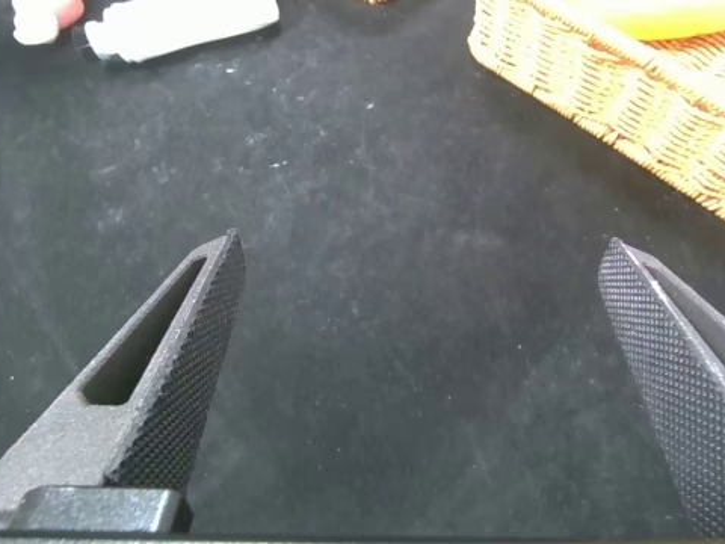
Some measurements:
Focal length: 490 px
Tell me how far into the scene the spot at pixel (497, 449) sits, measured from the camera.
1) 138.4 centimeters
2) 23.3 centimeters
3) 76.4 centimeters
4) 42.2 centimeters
2) 23.3 centimeters
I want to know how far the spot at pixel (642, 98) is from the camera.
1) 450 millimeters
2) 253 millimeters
2) 253 millimeters
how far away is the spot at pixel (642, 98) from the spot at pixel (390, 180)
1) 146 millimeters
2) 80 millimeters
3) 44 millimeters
1) 146 millimeters
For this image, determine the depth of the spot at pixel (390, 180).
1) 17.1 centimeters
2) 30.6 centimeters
2) 30.6 centimeters
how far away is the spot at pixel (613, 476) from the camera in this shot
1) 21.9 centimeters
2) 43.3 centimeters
1) 21.9 centimeters
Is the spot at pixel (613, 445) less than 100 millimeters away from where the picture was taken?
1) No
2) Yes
1) No
